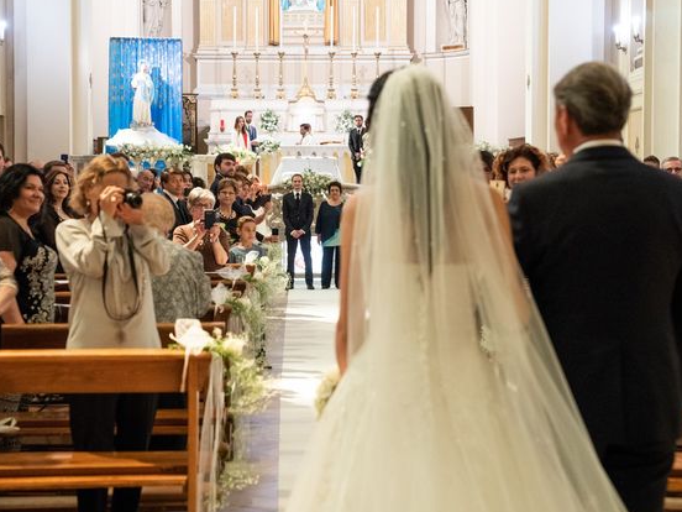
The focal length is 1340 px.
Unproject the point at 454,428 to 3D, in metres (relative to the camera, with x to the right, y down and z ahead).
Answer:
(0.31, 0.47, 3.66)

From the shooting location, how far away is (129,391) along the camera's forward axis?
493 cm

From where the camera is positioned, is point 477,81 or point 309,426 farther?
point 477,81

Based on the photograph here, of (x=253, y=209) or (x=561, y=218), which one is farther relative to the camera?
(x=253, y=209)

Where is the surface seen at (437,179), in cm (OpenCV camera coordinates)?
(27, -21, 367)

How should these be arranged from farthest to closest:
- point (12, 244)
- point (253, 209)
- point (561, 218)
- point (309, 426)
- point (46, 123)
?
point (46, 123), point (253, 209), point (309, 426), point (12, 244), point (561, 218)

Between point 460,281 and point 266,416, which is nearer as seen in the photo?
point 460,281

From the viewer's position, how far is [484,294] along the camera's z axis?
3.70 metres

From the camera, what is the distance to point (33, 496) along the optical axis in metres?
6.73

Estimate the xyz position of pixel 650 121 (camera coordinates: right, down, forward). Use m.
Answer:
(3.84, -1.67, 16.65)

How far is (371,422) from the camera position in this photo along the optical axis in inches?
146

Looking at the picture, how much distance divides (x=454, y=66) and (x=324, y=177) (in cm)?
992

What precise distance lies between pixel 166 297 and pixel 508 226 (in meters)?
3.66

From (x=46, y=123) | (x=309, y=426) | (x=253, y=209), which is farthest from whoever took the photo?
(x=46, y=123)

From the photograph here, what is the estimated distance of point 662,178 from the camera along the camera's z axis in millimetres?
3636

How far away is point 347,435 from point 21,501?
335 cm

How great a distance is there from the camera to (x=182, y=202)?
12.1 m

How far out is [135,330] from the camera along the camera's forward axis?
5.46 m

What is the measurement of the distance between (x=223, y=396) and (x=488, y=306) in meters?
2.24

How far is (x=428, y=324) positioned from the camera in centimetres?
370

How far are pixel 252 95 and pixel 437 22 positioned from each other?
4.43 metres

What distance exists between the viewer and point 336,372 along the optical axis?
13.6ft

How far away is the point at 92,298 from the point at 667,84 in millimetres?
12257
